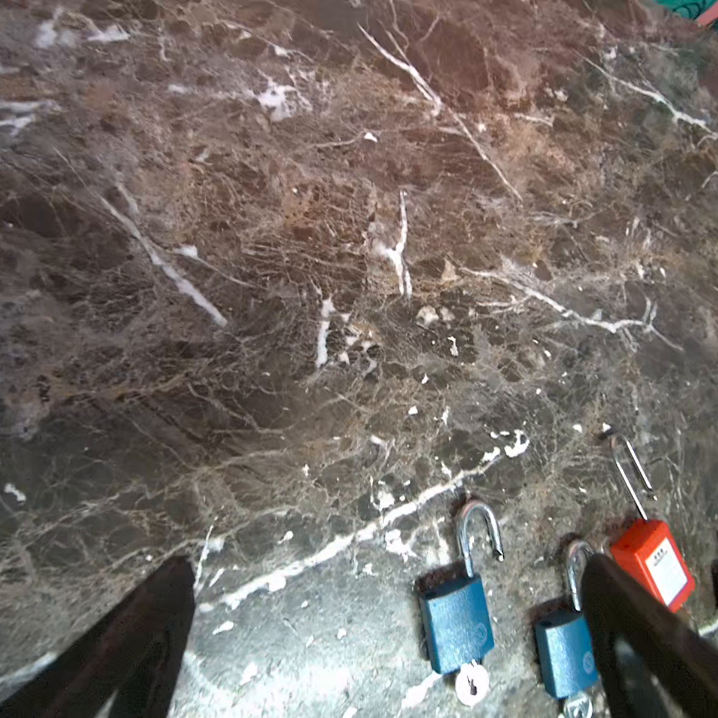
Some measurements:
Question: When listing objects in order starting from the image's right edge, does the shackle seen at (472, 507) come before or after the gripper?
Answer: before

Question: Would moving the gripper right in the camera's view bring it closer to the shackle?
Answer: yes

